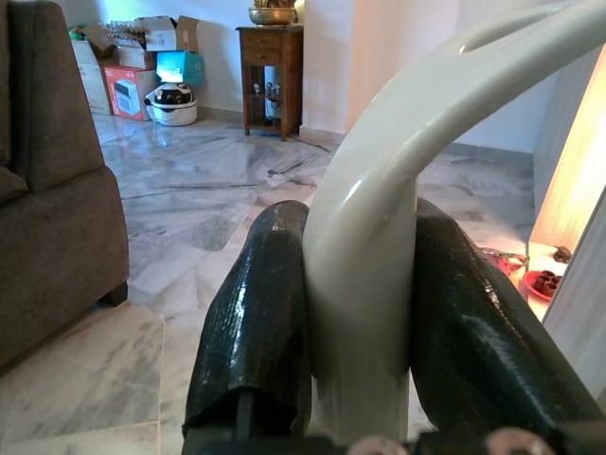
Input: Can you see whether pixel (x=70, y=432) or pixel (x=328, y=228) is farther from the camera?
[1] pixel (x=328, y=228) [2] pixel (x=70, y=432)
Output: [2] pixel (x=70, y=432)
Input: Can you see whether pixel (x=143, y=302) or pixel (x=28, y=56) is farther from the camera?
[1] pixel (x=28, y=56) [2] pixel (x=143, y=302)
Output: [2] pixel (x=143, y=302)
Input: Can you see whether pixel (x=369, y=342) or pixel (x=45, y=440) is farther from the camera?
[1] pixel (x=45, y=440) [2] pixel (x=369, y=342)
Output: [1] pixel (x=45, y=440)
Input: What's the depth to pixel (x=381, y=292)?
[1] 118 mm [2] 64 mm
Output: [2] 64 mm
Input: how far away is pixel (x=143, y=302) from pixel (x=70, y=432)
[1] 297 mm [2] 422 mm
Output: [2] 422 mm
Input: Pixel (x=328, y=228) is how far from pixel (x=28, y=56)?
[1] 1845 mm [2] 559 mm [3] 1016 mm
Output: [3] 1016 mm
